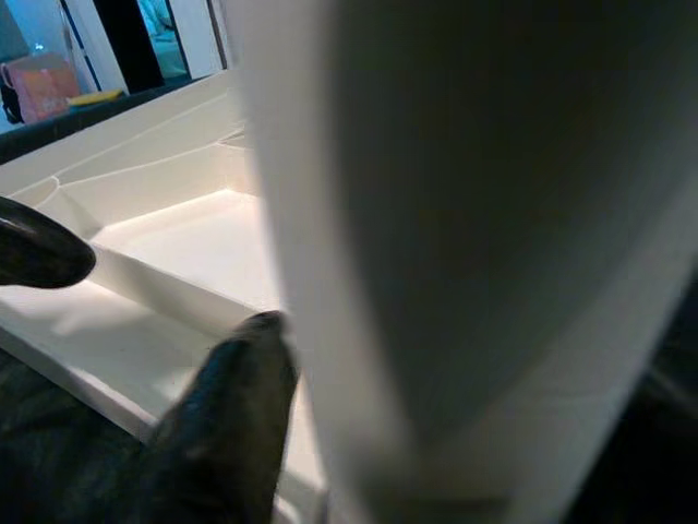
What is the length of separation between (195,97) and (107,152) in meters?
0.101

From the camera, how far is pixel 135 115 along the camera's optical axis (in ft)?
0.992

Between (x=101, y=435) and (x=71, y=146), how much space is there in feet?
0.634

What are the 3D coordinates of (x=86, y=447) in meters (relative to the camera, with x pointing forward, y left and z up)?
(0.140, 0.085, -0.061)

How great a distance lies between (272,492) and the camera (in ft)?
0.210

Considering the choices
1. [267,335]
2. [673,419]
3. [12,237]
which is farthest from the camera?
[12,237]

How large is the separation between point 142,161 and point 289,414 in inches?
9.36

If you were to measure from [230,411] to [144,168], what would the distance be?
23.0 centimetres

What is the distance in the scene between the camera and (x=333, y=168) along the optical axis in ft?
0.245

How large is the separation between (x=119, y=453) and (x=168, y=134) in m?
0.217

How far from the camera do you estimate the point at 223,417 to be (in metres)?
0.061

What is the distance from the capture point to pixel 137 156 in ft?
0.875

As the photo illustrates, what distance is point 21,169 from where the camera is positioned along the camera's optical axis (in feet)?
0.776

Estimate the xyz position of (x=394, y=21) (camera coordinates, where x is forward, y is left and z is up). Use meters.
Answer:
(0.066, -0.007, 0.036)

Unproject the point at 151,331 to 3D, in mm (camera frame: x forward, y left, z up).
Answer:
(179, 82, -30)

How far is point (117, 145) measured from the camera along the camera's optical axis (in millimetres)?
272

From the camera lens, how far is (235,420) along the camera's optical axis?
0.201ft

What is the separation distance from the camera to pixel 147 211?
25.6cm

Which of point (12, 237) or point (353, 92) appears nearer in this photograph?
point (353, 92)

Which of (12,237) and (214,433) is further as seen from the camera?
(12,237)

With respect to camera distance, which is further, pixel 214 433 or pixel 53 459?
pixel 53 459

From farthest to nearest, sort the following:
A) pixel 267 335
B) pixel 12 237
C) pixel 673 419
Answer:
pixel 12 237 → pixel 267 335 → pixel 673 419

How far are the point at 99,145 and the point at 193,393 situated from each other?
0.261 meters
